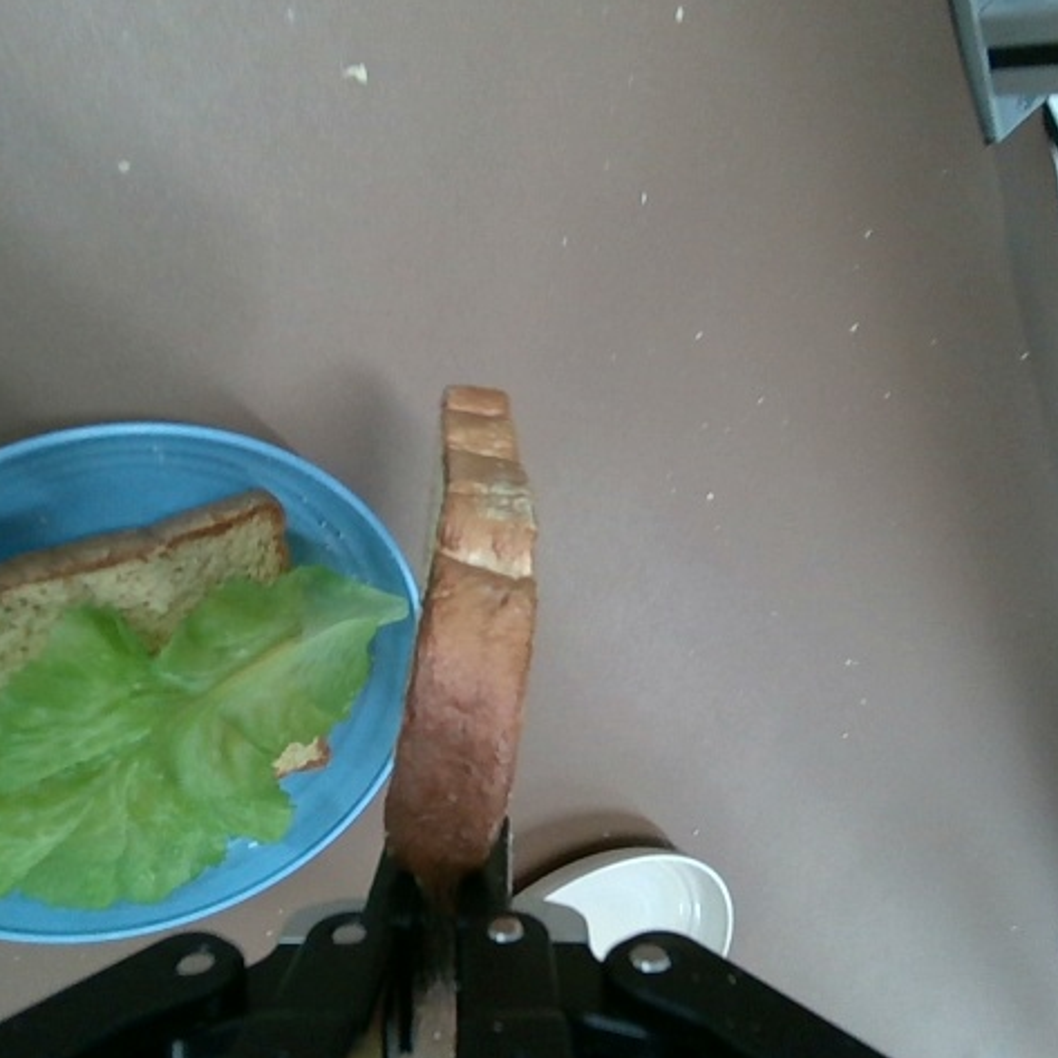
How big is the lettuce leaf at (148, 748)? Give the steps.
True size ~ 15.8 cm
Edge pixels: (7, 894), (324, 569)
Apparent size = sqrt((324 - 7)**2 + (894 - 569)**2) = 454 px
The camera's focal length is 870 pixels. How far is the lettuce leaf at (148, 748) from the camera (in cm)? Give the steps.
Distance from the camera = focal length * true size / apparent size = 870 * 15.8 / 454 = 30.3 cm
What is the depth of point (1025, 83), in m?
0.368
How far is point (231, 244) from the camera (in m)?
0.275
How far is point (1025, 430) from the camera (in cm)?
50.4
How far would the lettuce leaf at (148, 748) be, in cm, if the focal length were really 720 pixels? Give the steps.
Distance from the camera = focal length * true size / apparent size = 720 * 15.8 / 454 = 25.1 cm
